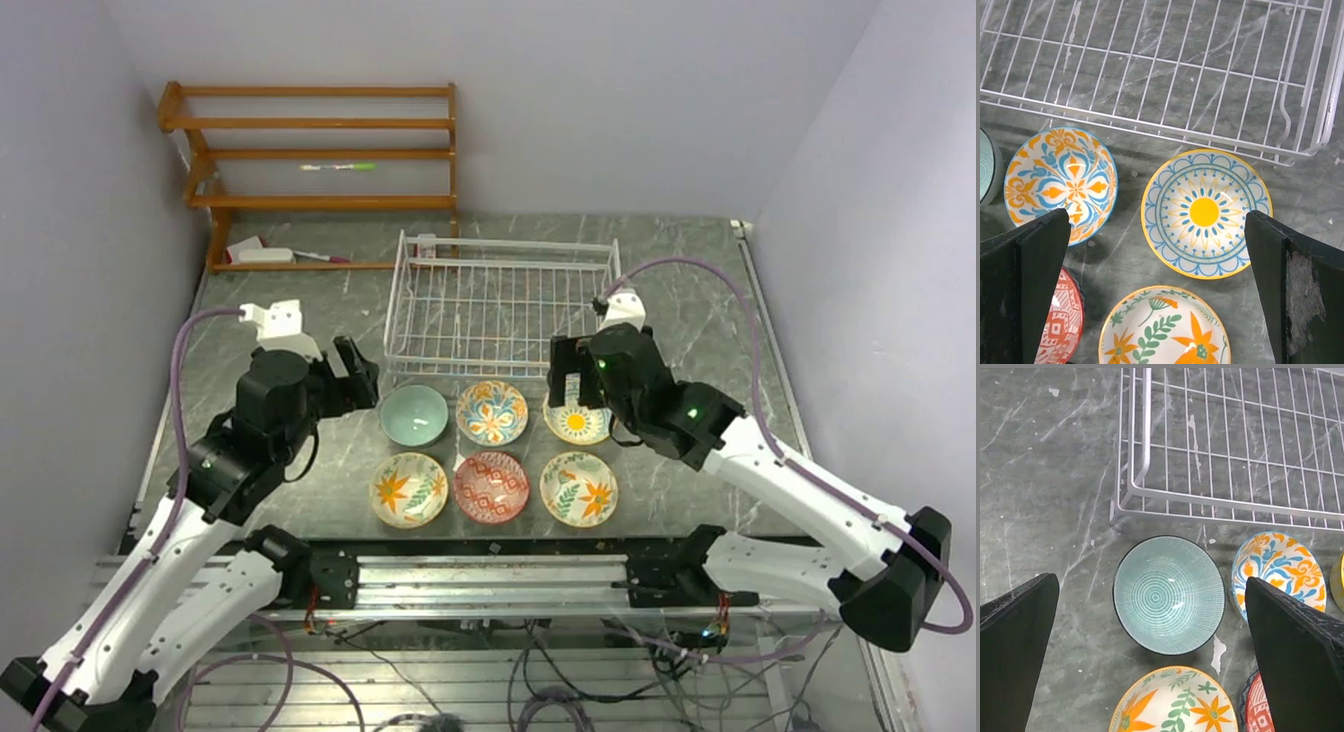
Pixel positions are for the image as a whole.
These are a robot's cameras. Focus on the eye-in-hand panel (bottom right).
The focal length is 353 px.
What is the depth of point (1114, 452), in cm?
42.1
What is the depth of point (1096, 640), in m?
0.356
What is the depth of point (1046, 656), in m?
0.337
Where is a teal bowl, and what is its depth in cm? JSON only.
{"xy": [1168, 594], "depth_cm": 37.7}
